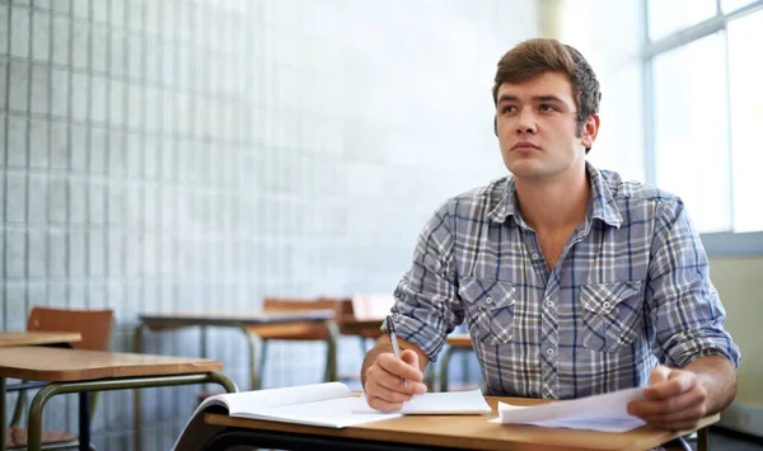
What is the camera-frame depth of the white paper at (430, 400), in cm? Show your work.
Edges: (356, 402), (487, 402)
Actual size across the view ≈ 18.7 cm
Apparent size = 487 - 356 = 131 px
Focal length ≈ 840 px
Distance = focal length × actual size / apparent size = 840 × 18.7 / 131 = 119.9 cm
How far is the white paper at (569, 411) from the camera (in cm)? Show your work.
Edges: (497, 411), (642, 396)
Actual size across the view ≈ 17.0 cm
Apparent size = √((642 - 497)² + (411 - 396)²) = 146 px
Distance = focal length × actual size / apparent size = 840 × 17.0 / 146 = 97.8 cm
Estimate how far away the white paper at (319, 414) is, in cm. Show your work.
Edges: (239, 413), (400, 416)
Actual size across the view ≈ 21.6 cm
Apparent size = √((400 - 239)² + (416 - 413)²) = 161 px
Distance = focal length × actual size / apparent size = 840 × 21.6 / 161 = 112.7 cm
